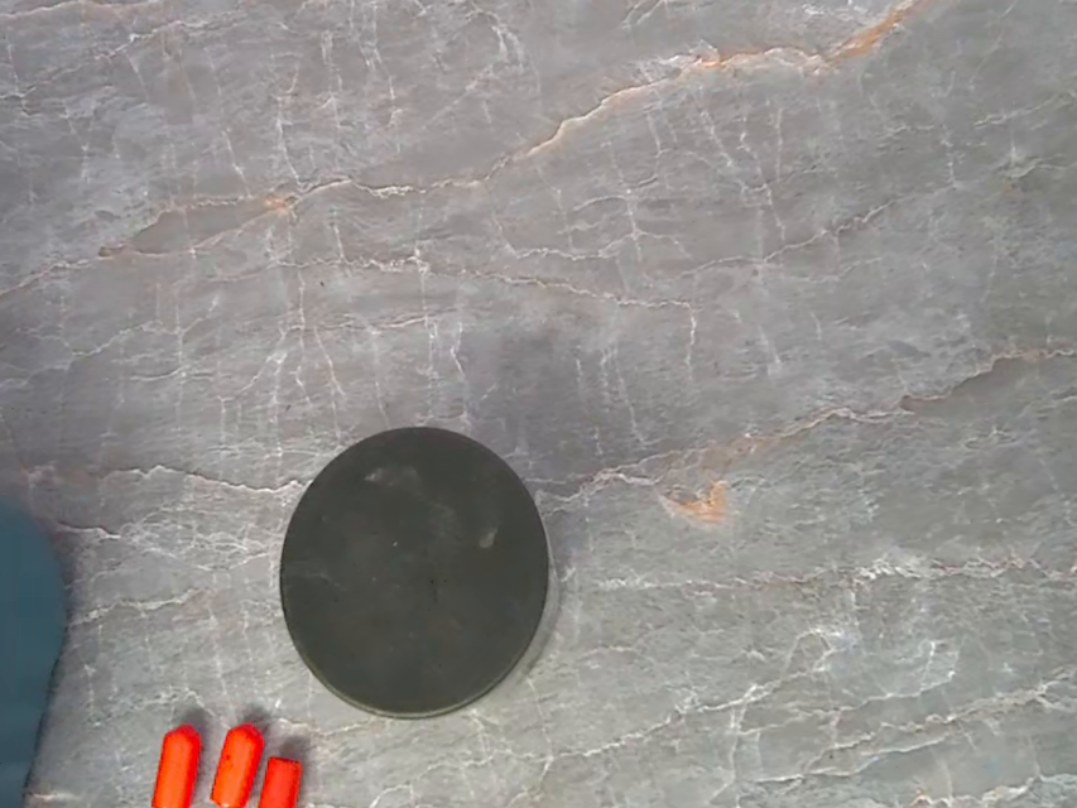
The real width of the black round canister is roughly 7 cm.
